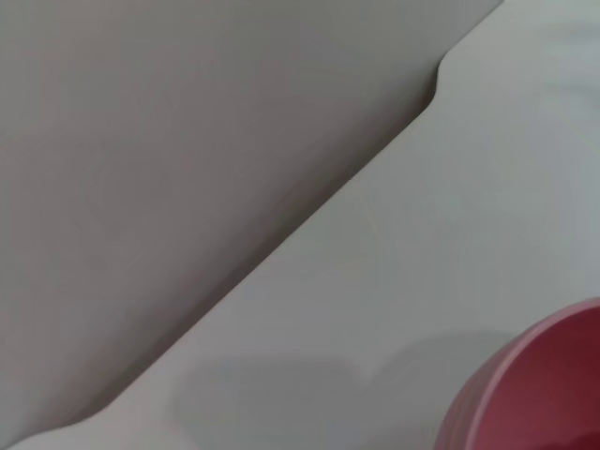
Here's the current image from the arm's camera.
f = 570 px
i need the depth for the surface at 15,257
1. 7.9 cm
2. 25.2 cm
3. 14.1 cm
2

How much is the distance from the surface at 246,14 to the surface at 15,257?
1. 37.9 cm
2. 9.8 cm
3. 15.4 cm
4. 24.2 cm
3

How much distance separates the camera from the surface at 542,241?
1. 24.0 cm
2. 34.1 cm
2

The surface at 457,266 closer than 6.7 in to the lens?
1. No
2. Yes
1

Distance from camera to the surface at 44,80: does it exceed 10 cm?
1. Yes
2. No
1

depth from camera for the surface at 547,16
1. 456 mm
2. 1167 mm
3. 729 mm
1

